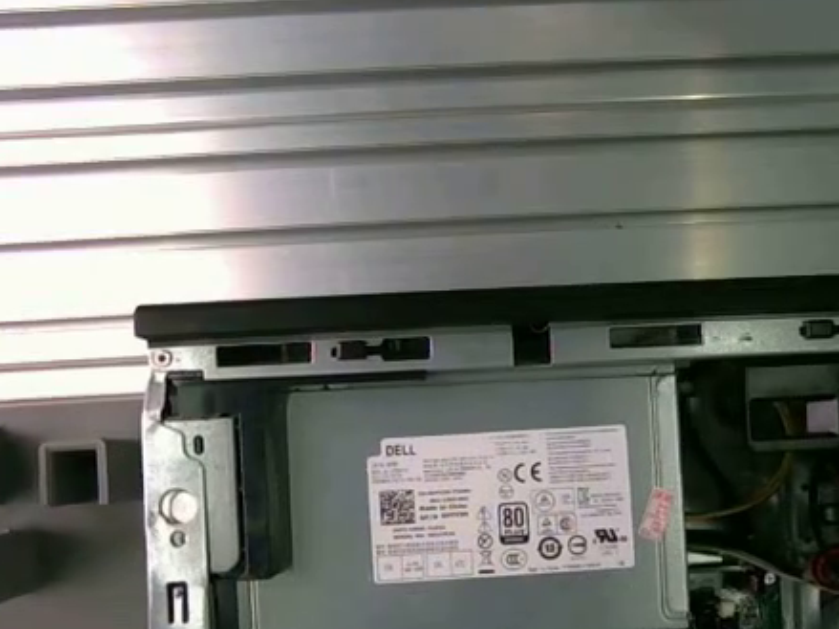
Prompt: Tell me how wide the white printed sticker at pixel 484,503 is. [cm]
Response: around 4.1 cm

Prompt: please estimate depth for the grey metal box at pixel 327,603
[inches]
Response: around 8.7 in

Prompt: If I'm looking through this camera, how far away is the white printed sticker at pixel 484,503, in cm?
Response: around 22.2 cm

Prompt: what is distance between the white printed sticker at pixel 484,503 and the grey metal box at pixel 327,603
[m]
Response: around 0.054 m

